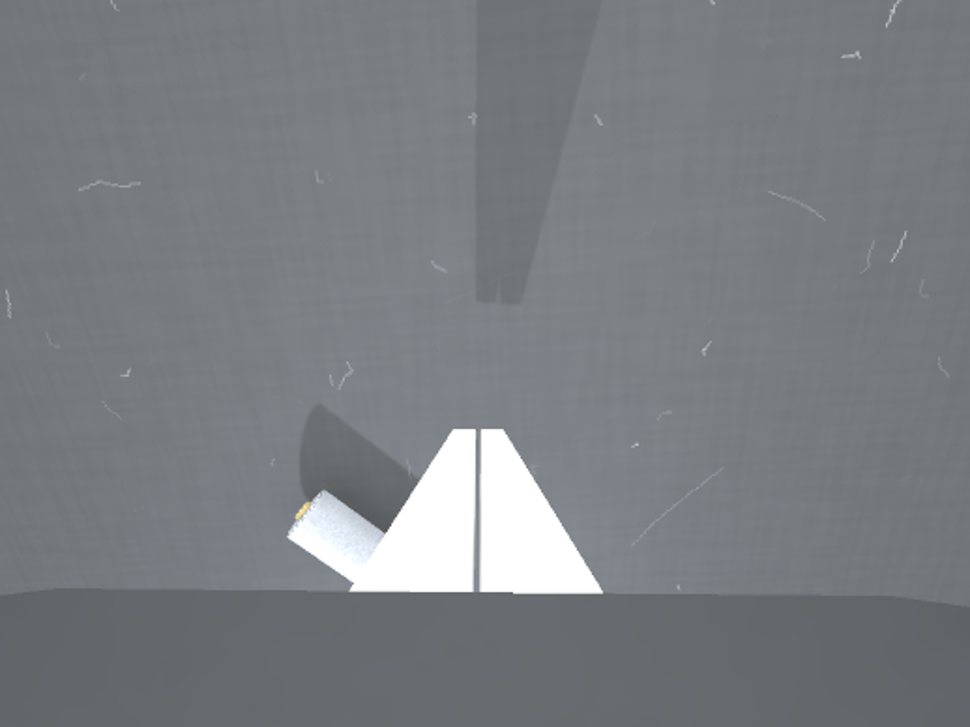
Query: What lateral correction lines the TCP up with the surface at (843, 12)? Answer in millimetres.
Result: right by 69
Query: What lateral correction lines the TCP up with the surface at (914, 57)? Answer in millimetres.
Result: right by 85
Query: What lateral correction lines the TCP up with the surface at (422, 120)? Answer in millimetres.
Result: left by 11
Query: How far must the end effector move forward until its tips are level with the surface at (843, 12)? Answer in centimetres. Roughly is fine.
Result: 2
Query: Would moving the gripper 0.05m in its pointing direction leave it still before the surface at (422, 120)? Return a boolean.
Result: false
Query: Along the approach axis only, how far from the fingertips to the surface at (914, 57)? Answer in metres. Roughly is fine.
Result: 0.02
